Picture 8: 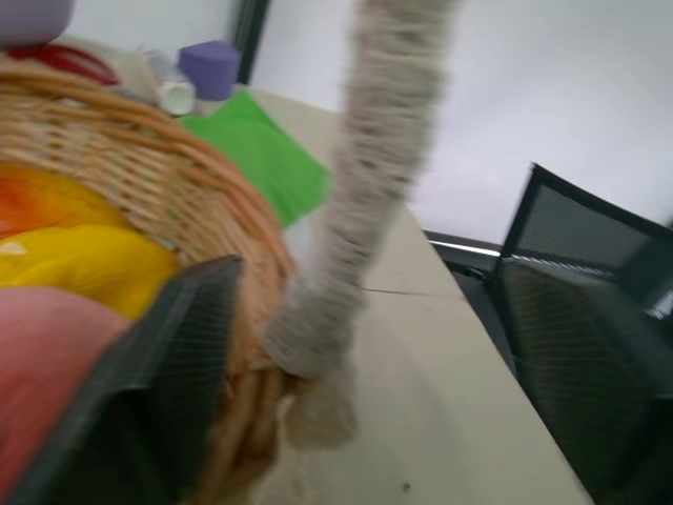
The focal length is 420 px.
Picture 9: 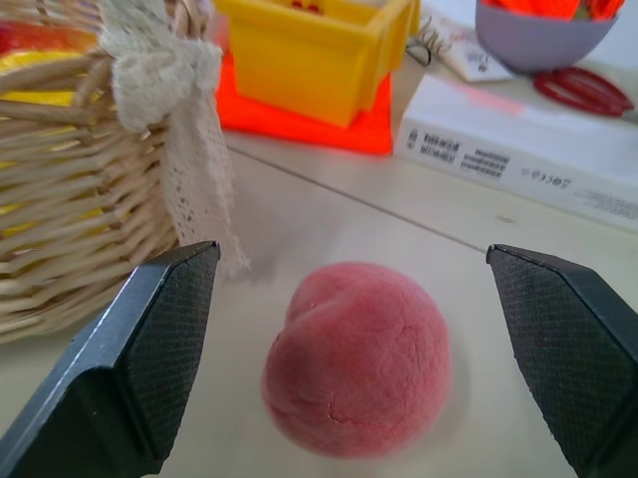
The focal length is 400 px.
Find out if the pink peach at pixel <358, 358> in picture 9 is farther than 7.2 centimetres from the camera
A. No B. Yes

B

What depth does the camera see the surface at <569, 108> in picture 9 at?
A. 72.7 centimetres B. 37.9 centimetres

B

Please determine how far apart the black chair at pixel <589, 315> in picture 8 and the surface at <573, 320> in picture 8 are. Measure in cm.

0.4 centimetres

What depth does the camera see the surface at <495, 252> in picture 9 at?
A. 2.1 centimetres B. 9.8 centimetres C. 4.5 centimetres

B

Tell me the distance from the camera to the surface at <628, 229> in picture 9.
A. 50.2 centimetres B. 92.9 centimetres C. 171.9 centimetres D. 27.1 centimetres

D

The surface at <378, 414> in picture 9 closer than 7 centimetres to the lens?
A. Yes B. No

B

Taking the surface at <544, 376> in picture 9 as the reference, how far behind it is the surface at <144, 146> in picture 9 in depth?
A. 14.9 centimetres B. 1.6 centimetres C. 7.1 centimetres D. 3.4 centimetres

C

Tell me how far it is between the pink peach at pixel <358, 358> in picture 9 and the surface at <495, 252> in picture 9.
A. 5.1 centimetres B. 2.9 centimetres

A

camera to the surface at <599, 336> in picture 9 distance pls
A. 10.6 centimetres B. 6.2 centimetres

B

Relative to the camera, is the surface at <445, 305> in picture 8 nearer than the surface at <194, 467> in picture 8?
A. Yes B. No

B

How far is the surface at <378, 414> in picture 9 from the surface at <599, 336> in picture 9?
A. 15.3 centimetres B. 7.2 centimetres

B

